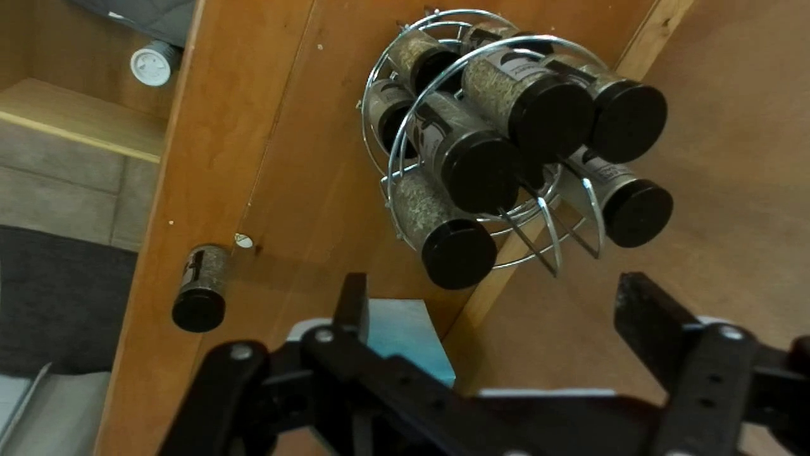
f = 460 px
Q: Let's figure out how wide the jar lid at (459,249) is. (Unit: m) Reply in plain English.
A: The jar lid at (459,249) is roughly 0.041 m across.
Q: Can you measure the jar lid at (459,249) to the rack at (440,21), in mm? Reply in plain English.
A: The real-world distance between the jar lid at (459,249) and the rack at (440,21) is approximately 244 mm.
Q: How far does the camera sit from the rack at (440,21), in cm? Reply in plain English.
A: From the lens, the rack at (440,21) is about 40.6 cm away.
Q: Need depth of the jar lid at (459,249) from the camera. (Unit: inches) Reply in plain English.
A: From the lens, the jar lid at (459,249) is about 10.1 in away.
